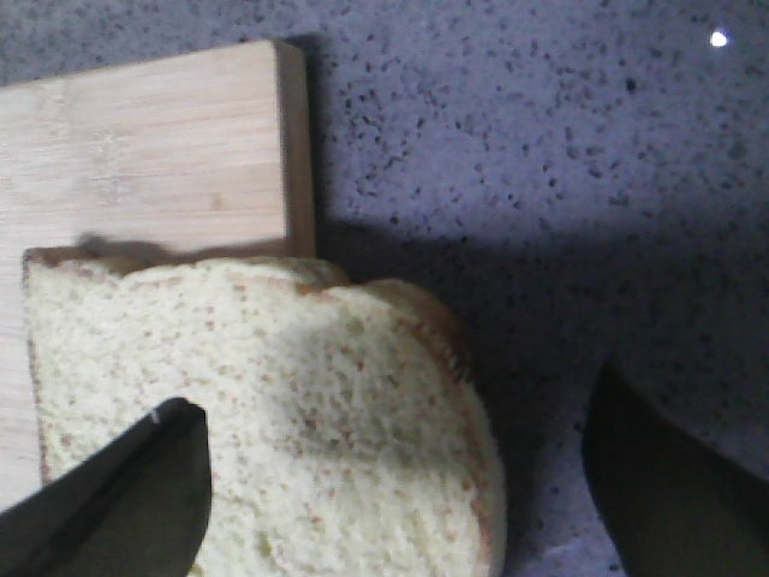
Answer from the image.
Would you say the bread at (x=356, y=465) is less than 7 centimetres from the gripper's fingertips? Answer: Yes.
Estimate how far the wooden cutting board at (x=166, y=159) sits to the left or right of the gripper tips. Use centimeters. Just the number. Positive means right. Answer: -7
In the picture from the camera on the wrist, what's the up/down difference between the wooden cutting board at (x=166, y=159) and the gripper's direction line in centimeters? Just the number. Count up as positive. Answer: 4
Report the distance the wooden cutting board at (x=166, y=159) lies ahead of the fingertips along the gripper's heading. Use centimeters. Just the number. Answer: 8
